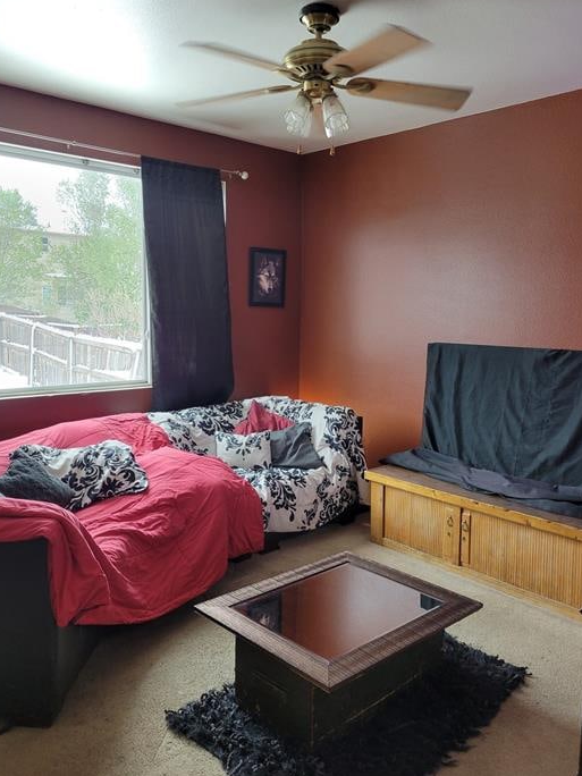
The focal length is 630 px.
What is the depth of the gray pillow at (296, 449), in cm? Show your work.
Endpoints: (271, 461), (322, 461)
Actual span ≈ 32.5 cm
Apparent span = 322 − 271 = 51 px
Distance from the camera = focal length × actual span ÷ apparent span = 630 × 32.5 ÷ 51 = 401.5 cm
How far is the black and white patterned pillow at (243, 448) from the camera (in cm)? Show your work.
Endpoints: (215, 450), (271, 451)
Actual span ≈ 34.3 cm
Apparent span = √((271 − 215)² + (451 − 450)²) = 56 px
Distance from the camera = focal length × actual span ÷ apparent span = 630 × 34.3 ÷ 56 = 385.9 cm
